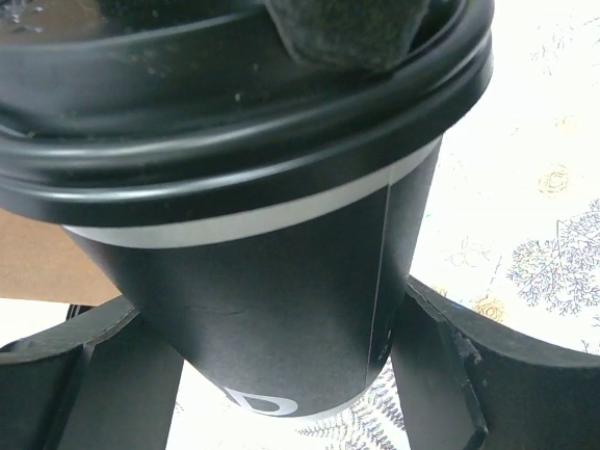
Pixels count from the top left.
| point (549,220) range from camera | 11 in |
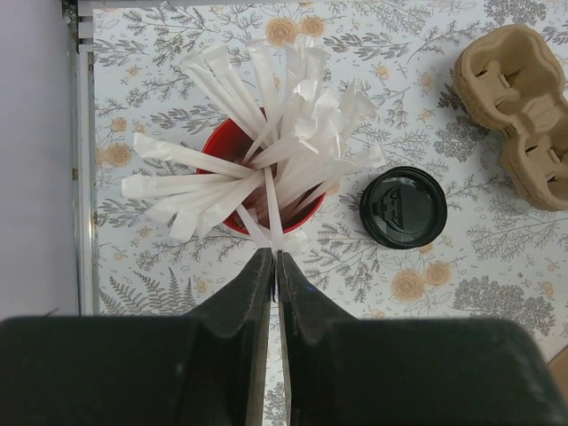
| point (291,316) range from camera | 3 in |
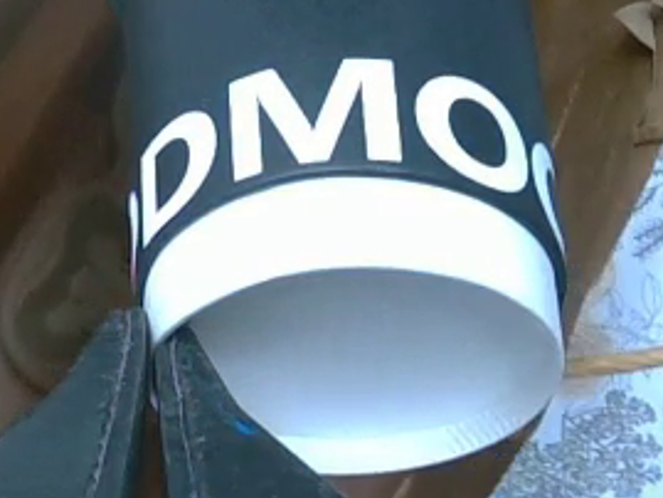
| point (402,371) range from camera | 6 in |
